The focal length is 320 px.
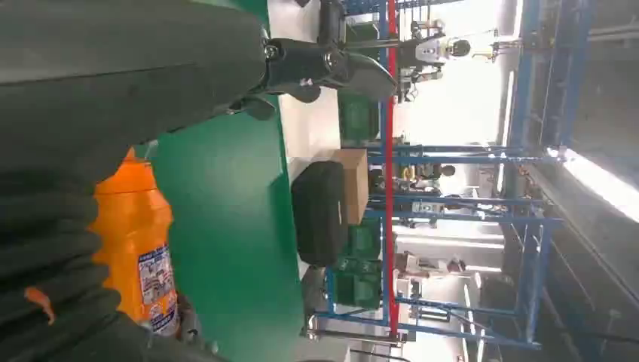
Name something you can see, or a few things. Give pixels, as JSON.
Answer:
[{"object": "bottle", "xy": [140, 249]}]

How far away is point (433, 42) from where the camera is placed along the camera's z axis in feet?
9.459

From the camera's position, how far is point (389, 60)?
2.039 m
